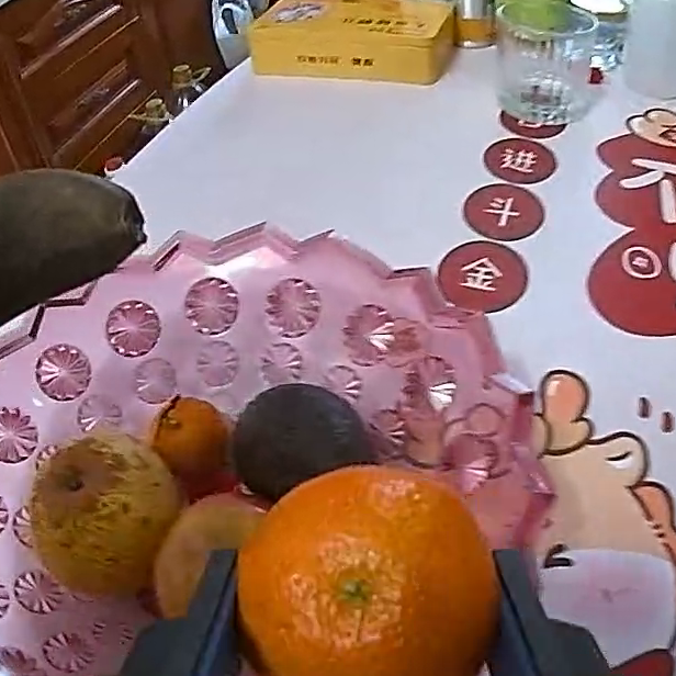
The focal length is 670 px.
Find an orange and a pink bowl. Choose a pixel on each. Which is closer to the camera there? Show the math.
Orange: at (370, 598), depth ≈ 9.4 cm
Pink bowl: at (248, 312), depth ≈ 33.7 cm
Comparison: 9.4 < 33.7
Closer: orange
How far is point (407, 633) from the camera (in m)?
0.09
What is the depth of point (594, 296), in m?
0.38
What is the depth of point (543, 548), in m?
0.29
